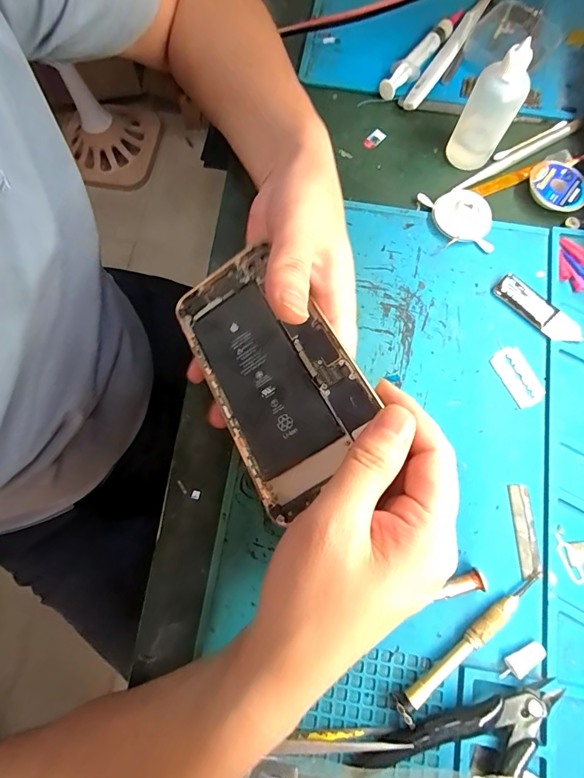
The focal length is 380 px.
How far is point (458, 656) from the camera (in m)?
0.219
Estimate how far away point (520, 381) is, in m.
0.265
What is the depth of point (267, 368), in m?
0.212
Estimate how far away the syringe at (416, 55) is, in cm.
33.0
